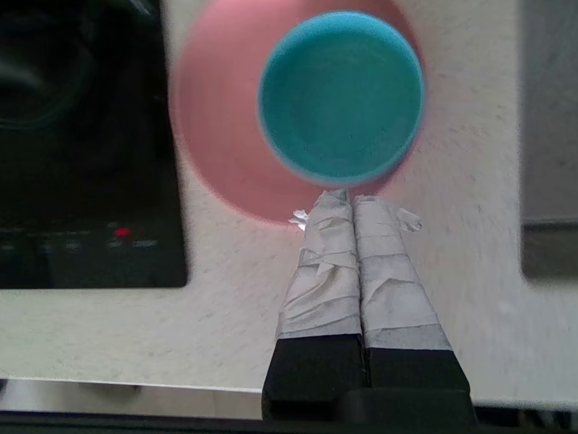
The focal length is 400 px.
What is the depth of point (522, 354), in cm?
32.3
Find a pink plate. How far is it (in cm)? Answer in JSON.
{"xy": [242, 25], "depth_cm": 31.3}
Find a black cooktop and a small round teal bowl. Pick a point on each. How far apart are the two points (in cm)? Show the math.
Black cooktop: pixel (51, 211), depth ≈ 38.0 cm
Small round teal bowl: pixel (342, 83), depth ≈ 30.4 cm
Gap in the image plane ≈ 29.5 cm
Depth gap = 38.0 - 30.4 = 7.6 cm
Straight-line distance = √(gap in the image plane² + depth gap²) = √(29.5² + 7.6²) = 30.5 cm
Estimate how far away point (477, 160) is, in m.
0.31
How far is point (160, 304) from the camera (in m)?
0.38
